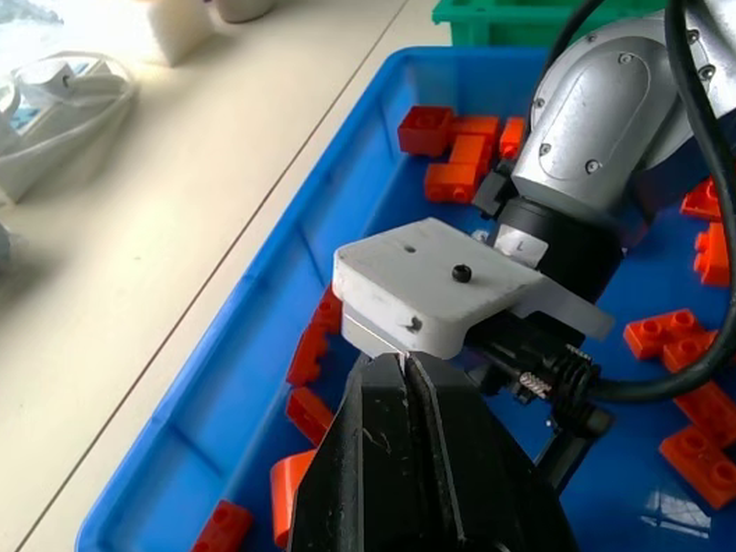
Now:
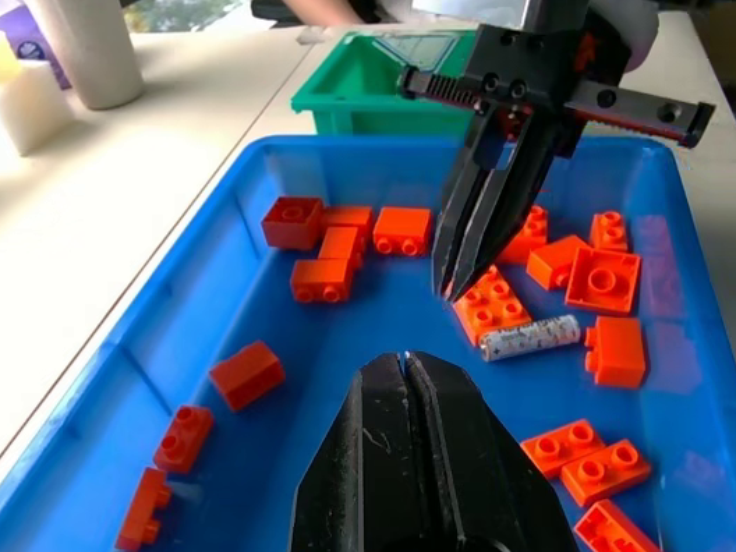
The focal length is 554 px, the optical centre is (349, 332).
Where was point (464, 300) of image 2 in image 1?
hidden
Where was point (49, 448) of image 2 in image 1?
[249, 293]
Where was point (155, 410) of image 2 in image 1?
[314, 278]
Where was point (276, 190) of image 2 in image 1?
[412, 99]
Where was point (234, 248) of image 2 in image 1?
[376, 150]
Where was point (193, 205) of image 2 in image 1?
[329, 113]
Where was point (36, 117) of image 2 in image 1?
[184, 31]
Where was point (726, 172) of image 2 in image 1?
out of view
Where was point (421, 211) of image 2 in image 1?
hidden
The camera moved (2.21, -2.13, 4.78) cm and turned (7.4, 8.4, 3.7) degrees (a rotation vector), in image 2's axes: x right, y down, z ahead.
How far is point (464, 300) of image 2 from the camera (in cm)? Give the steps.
Match in image 1: hidden, so can't triangulate
Estimated depth ≈ 26.7 cm
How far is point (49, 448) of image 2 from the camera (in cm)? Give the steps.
Match in image 1: (249, 293)
Lens distortion: small
Corrected for the turn = (249, 293) rotated by (-7.4, -8.4, -3.7) degrees = (162, 374)
Parallax in x = 162 - 49 = 113 px
Pixels from centre = 162 - 349 = -187 px
Depth = (focal length × move right - pixels from centre × move ahead) / parallax = (554 × 2.21 - (-187) × 4.78) / 113 = (1224.34 - (-893.86)) / 113 = 2118.2 / 113 = 18.7 cm
